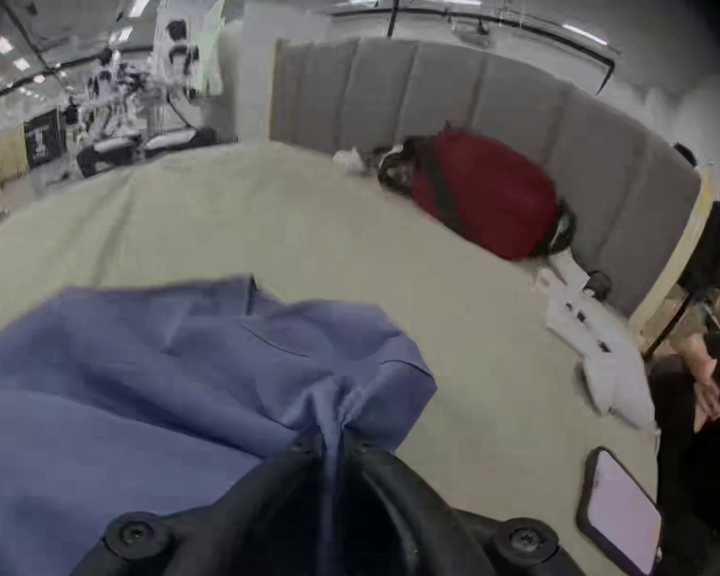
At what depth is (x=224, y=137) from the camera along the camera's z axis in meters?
2.435

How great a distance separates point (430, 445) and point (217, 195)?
36.8 cm

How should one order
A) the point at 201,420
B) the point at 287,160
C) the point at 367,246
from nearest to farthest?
1. the point at 201,420
2. the point at 367,246
3. the point at 287,160

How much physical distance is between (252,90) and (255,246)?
288.7cm

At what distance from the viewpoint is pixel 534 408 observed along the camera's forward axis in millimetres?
157

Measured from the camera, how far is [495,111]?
398 mm

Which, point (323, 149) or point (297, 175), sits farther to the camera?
point (323, 149)

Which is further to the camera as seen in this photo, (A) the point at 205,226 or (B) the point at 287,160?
(B) the point at 287,160

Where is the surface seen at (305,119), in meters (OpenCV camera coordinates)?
(-0.141, -0.477, 0.654)

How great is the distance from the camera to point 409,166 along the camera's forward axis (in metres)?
0.448

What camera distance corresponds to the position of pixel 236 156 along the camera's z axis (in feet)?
1.673

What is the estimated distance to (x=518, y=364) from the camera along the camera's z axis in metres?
0.190

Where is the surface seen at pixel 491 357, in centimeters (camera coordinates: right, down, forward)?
(10.2, 5.1, 18.8)

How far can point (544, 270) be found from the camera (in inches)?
12.99

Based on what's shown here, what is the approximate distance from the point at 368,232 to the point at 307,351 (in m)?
0.195

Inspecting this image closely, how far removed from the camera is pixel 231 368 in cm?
13.2

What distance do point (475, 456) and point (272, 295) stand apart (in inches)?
6.60

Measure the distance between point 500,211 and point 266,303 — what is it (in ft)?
1.117

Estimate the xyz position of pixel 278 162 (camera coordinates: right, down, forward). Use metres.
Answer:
(-0.160, -0.262, 0.499)

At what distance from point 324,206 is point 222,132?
3.045 meters

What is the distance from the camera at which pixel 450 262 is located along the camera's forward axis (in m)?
0.297

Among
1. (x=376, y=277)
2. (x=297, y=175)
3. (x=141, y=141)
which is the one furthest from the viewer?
(x=141, y=141)

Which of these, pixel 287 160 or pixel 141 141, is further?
pixel 141 141
